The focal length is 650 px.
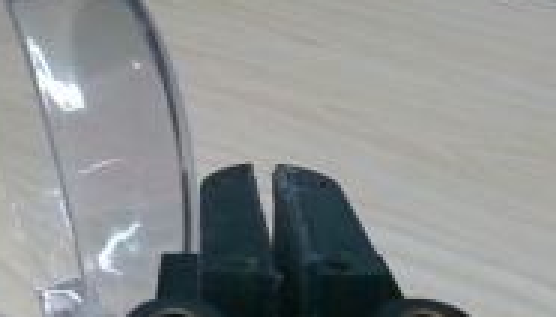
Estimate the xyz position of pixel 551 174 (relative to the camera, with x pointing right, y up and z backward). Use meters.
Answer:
(0.126, -0.008, -0.317)

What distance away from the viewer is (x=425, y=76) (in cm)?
38.6

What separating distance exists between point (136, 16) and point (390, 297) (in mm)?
53

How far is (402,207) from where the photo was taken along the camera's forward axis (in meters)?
0.31

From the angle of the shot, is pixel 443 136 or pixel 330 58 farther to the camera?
pixel 330 58

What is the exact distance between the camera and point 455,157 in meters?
0.33

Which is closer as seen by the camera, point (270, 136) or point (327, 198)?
point (327, 198)

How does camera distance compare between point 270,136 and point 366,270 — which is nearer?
point 366,270

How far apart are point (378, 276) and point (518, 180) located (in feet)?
0.84

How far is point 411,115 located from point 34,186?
247 millimetres

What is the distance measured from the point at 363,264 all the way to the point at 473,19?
0.38 m

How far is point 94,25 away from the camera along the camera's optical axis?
3.50 inches

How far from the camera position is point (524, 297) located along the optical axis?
0.870 ft

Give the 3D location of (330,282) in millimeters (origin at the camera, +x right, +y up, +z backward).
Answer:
(6, -15, -77)

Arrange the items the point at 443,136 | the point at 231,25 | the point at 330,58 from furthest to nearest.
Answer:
the point at 231,25
the point at 330,58
the point at 443,136

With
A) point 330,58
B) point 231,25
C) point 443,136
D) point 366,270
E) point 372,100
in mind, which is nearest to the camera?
point 366,270

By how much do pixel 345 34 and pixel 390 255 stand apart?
0.614 ft

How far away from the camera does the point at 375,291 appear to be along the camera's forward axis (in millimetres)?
78

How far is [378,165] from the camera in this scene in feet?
1.08

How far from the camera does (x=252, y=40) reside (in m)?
0.43

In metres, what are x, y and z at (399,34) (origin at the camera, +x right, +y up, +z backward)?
(0.075, 0.078, -0.423)

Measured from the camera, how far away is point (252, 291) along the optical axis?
7.7cm

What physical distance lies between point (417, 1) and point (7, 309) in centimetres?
32.8
